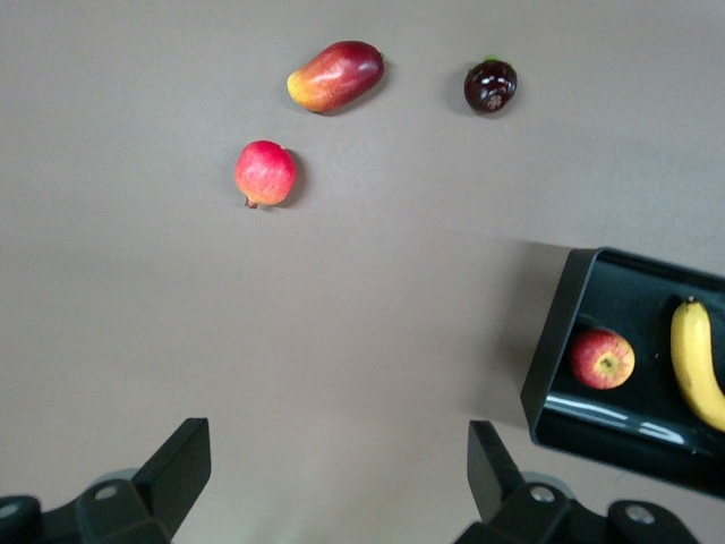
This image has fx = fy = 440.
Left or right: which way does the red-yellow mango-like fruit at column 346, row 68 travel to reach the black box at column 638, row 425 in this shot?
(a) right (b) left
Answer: a
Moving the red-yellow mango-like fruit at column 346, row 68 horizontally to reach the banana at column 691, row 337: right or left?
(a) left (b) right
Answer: b
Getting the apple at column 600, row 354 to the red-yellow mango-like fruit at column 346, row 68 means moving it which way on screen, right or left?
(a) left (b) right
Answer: a
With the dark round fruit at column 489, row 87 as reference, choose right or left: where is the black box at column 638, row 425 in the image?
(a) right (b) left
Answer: a
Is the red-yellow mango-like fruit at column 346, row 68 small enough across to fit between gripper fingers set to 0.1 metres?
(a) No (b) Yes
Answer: b
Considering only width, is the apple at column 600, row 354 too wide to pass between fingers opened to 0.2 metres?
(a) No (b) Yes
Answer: a
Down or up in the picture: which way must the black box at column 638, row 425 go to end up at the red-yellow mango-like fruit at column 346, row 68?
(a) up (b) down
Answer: a
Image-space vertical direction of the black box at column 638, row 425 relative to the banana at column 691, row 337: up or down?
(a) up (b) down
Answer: b
